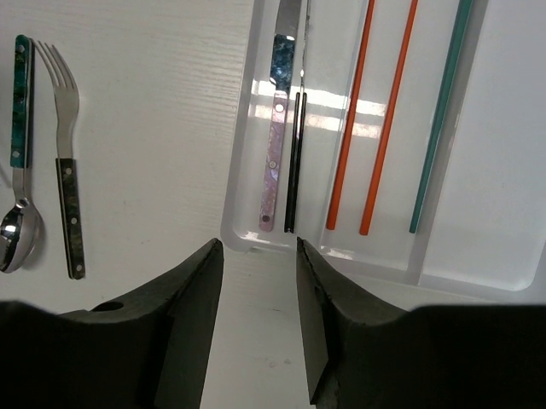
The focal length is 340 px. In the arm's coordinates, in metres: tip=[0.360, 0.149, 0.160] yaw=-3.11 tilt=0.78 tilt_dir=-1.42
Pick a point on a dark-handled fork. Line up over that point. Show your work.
Dark-handled fork: at (65, 89)
Going straight down, the gripper lands at: (285, 211)
Offset right in the image ≈ -0.200 m
Offset up in the image ≈ 0.106 m
Image right, in the arm's axes = (cos(yaw), sin(yaw)) = (cos(-3.11), sin(-3.11)) = (-1.000, -0.032)
Image up, in the arm's axes = (-sin(yaw), cos(yaw)) = (0.032, -1.000)
Move = offset right × image right + offset up × image up = -0.200 × (-1.000, -0.032) + 0.106 × (0.032, -1.000) = (0.203, -0.100) m
Goal = tip + move = (0.360, 0.149) + (0.203, -0.100) = (0.563, 0.049) m
Length of the move = √(0.203² + (-0.100)²) = 0.226 m
Lined up before moving (within 0.02 m)? 0.226 ≥ 0.02, so no
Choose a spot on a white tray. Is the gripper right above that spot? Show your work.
White tray: at (476, 246)
Going straight down, the gripper lands at: (285, 211)
Offset right in the image ≈ 0.159 m
Offset up in the image ≈ -0.027 m
Image right, in the arm's axes = (cos(yaw), sin(yaw)) = (cos(-3.11), sin(-3.11)) = (-1.000, -0.032)
Image up, in the arm's axes = (-sin(yaw), cos(yaw)) = (0.032, -1.000)
Move = offset right × image right + offset up × image up = 0.159 × (-1.000, -0.032) + (-0.027) × (0.032, -1.000) = (-0.160, 0.022) m
Goal = tip + move = (0.360, 0.149) + (-0.160, 0.022) = (0.200, 0.171) m
Length of the move = √((-0.160)² + 0.022²) = 0.162 m
Lined up (within 0.02 m)? 0.162 ≥ 0.02, so no
